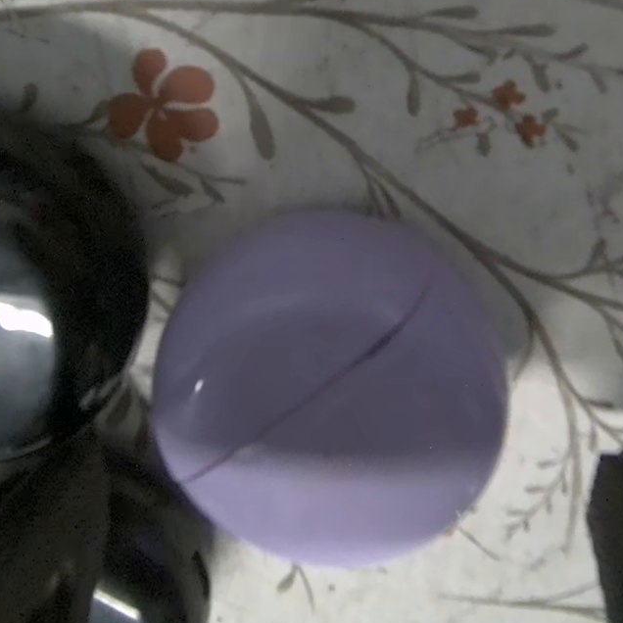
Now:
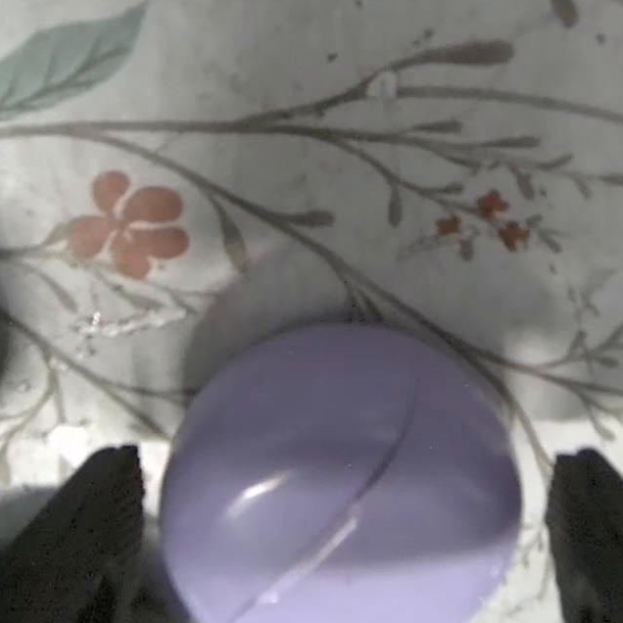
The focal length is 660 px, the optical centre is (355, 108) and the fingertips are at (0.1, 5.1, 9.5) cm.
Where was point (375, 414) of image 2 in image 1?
[369, 303]
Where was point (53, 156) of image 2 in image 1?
[99, 33]
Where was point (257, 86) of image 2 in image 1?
out of view
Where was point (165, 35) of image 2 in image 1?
out of view
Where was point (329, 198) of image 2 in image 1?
[350, 83]
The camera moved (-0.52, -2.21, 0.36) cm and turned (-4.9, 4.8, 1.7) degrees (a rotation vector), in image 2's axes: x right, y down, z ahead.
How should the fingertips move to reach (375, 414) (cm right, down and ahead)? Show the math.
Same point in image 1: (369, 303)
Lens distortion: small
Corrected for the turn = (369, 303) rotated by (4.9, -4.8, -1.7) degrees = (319, 244)
Shift in y = 244 - 414 = -170 px
Pixels from centre = 244 - 108 = 136 px
Depth = (focal length · move down - pixels from centre · move ahead) / shift = (660 · (-2.21) - 136 · 0.36) / (-170) = (-1458.6 - 48.96) / (-170) = -1507.56 / (-170) = 8.9 cm
Right of the camera ≈ 0.3 cm
Down from the camera ≈ 3.9 cm
Offset = (right, down, depth) - fingertips = (0.3, 3.9, 8.9) - (0.1, 5.1, 9.5) = (0.2, -1.2, -0.6) cm
Between the fingers? maybe
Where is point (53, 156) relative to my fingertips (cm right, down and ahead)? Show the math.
Same point in image 1: (99, 33)
Lens distortion: small
Corrected for the turn = (99, 33) rotated by (4.9, -4.8, -1.7) degrees = (26, -20)
Shift in y = -20 - 156 = -176 px
Pixels from centre = -20 - 108 = -128 px
Depth = (focal length · move down - pixels from centre · move ahead) / shift = (660 · (-2.21) - (-128) · 0.36) / (-176) = (-1458.6 - (-46.08)) / (-176) = -1412.52 / (-176) = 8.0 cm
Right of the camera = (x - centre x) · depth / focal length = (53 - 355) · 8.0 / 660 = -3.7 cm
Down from the camera = (y - centre y) · depth / focal length = (156 - 108) · 8.0 / 660 = 0.6 cm
Offset = (right, down, depth) - fingertips = (-3.7, 0.6, 8.0) - (0.1, 5.1, 9.5) = (-3.8, -4.5, -1.5) cm
Between the fingers? no
